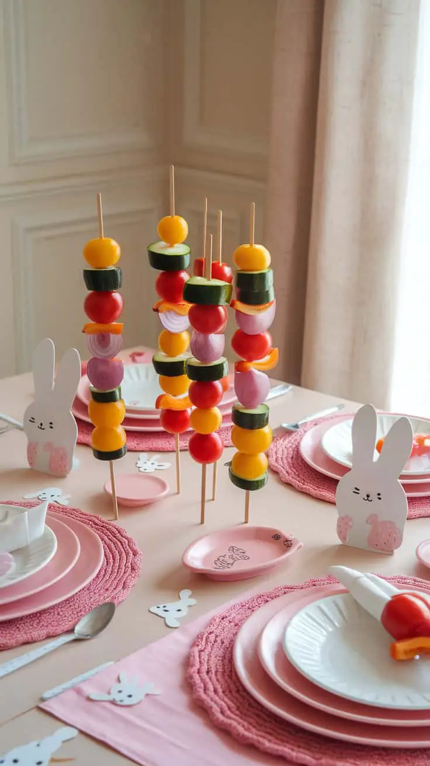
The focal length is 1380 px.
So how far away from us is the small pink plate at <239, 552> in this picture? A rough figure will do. 1.8 m
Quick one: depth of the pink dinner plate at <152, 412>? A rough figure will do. 2.2 m
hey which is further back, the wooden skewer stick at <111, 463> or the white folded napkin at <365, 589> The wooden skewer stick
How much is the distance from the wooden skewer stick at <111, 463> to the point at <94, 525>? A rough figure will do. 0.1 m
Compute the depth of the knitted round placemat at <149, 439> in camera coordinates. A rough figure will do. 2.2 m
